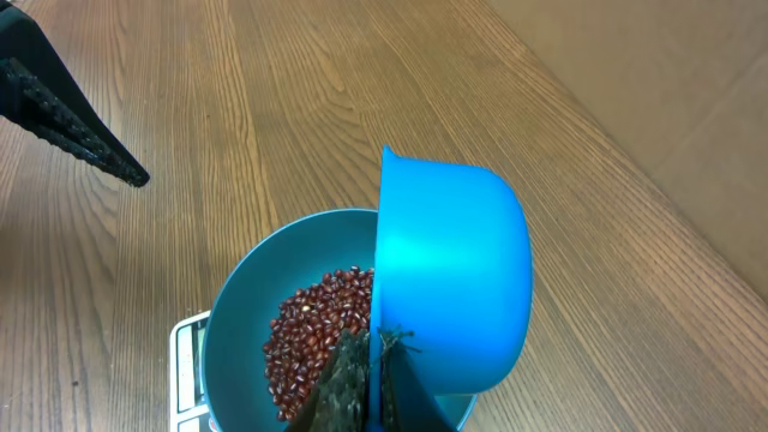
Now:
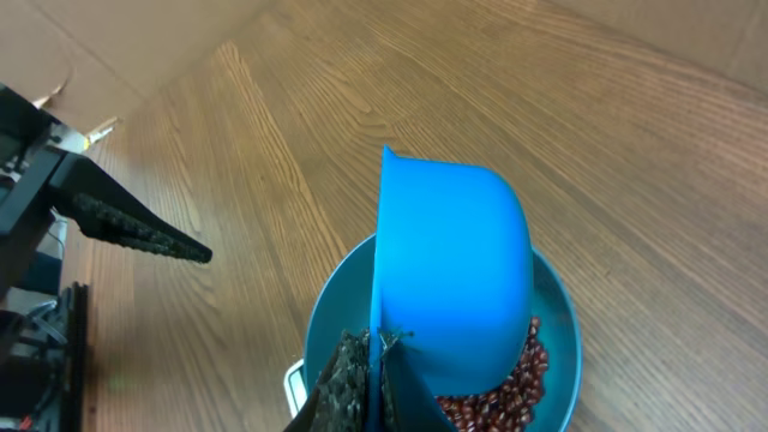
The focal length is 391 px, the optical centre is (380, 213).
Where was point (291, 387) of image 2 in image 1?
[176, 340]
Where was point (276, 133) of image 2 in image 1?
[237, 76]
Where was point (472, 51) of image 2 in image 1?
[455, 71]
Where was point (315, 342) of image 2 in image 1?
[224, 303]
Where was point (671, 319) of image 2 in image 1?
[551, 367]
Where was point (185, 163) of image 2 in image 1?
[122, 69]
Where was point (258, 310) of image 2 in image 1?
[163, 251]
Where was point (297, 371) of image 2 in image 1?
[188, 325]
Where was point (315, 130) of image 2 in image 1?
[280, 88]
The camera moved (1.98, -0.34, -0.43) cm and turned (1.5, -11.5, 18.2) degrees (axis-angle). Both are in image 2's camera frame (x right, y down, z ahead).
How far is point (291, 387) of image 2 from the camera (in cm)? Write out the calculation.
In image 1: (176, 340)
Lens distortion: small
Without the rotation = (176, 340) rotated by (-1.5, 11.5, -18.2) degrees = (312, 385)
Disparity in x = 312 - 291 = 21 px
Pixels from centre = 312 - 380 = -68 px
Depth = (focal length · move right - pixels from centre · move ahead) / disparity = (391 · 1.98 - (-68) · (-0.43)) / 21 = (774.18 - 29.24) / 21 = 744.94 / 21 = 35.5 cm
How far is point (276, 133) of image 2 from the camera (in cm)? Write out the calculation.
In image 1: (237, 76)
Lens distortion: small
Without the rotation = (237, 76) rotated by (-1.5, 11.5, -18.2) degrees = (289, 131)
Disparity in x = 289 - 276 = 13 px
Pixels from centre = 289 - 380 = -91 px
Depth = (focal length · move right - pixels from centre · move ahead) / disparity = (391 · 1.98 - (-91) · (-0.43)) / 13 = (774.18 - 39.13) / 13 = 735.05 / 13 = 56.5 cm
